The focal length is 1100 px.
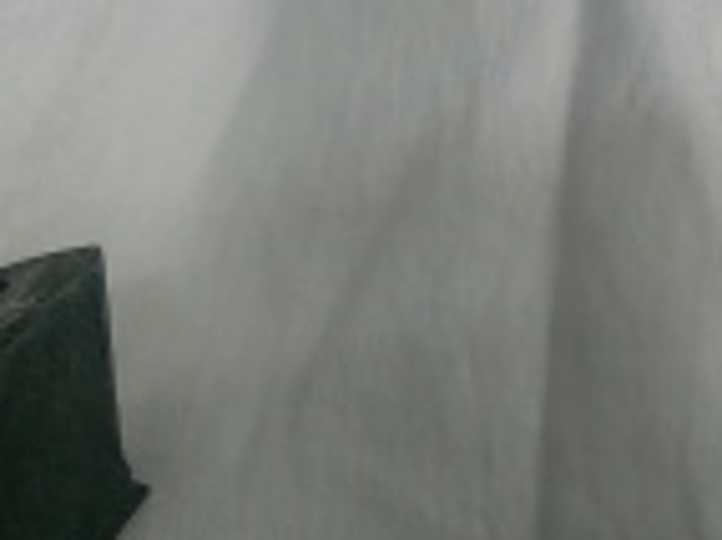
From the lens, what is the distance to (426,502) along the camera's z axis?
10.9 cm

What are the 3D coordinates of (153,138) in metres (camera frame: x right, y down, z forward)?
(-0.024, -0.015, 0.128)

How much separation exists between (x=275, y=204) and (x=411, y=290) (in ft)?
0.061

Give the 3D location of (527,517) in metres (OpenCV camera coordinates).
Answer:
(0.017, 0.025, 0.107)

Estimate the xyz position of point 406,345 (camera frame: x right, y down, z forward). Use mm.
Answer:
(5, 8, 115)

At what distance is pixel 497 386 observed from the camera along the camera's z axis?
11.3 centimetres

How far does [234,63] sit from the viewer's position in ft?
0.433

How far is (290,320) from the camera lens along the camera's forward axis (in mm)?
119

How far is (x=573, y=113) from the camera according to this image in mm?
124

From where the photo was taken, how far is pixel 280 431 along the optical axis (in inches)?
4.48

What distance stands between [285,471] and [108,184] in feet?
0.128

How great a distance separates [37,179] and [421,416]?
0.051 metres

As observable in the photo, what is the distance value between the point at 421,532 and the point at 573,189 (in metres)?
0.041

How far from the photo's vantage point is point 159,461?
0.347 feet

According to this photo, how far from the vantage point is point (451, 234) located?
120 millimetres

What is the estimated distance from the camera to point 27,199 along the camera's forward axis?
12.3 centimetres
